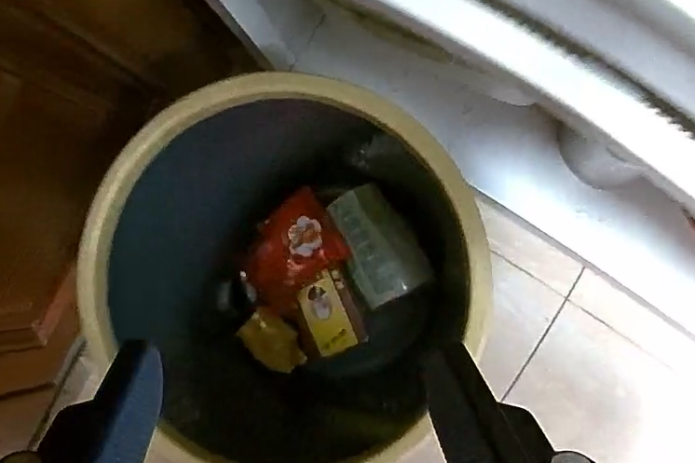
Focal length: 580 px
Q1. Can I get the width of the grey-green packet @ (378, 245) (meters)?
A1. ~0.057m

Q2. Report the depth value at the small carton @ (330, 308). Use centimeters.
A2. ~50.0cm

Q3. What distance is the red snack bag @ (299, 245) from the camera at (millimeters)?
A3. ~512mm

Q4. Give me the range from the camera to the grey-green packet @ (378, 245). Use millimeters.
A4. ~476mm

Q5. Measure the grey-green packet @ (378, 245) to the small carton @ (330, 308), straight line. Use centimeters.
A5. ~7.3cm

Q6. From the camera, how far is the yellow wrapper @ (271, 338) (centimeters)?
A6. ~51.4cm

